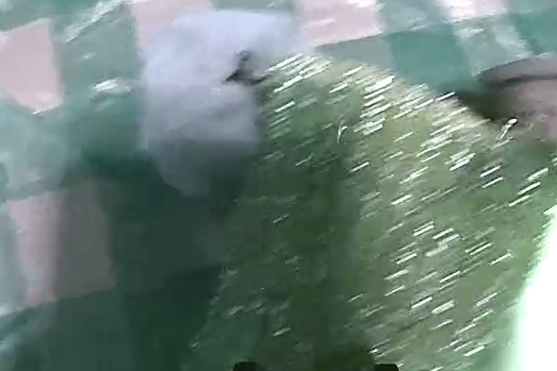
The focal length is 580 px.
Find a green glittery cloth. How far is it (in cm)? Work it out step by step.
Position in the image: (390, 217)
Edges: (230, 232), (489, 339)
Span in pixels = sqrt((489 - 230)**2 + (339 - 232)**2) = 280 px
Real span ~ 6.9 cm
Distance = focal length * real span / span in pixels = 580 * 6.9 / 280 = 14.3 cm
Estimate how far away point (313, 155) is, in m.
0.14
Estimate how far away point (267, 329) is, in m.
0.14
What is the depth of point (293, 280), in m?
0.14
